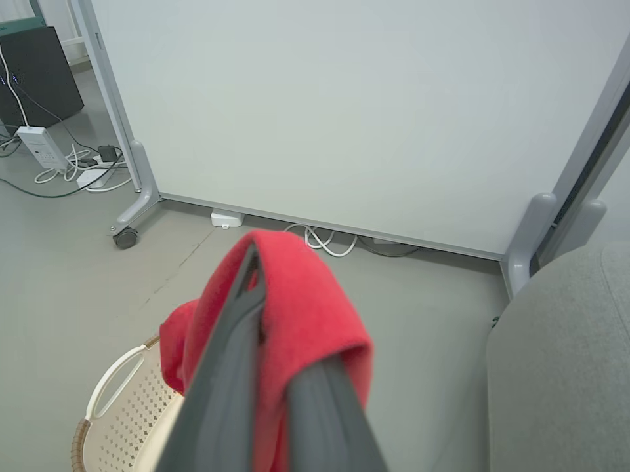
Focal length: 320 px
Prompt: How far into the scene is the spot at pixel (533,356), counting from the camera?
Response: 371mm or so.

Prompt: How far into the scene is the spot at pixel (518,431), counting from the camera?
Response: 352mm or so.

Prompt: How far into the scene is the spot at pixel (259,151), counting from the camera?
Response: 739mm or so.

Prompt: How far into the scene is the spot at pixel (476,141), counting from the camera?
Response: 610mm or so.

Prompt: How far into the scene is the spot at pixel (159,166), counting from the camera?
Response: 853mm or so.

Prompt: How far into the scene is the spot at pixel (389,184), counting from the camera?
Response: 708mm or so.

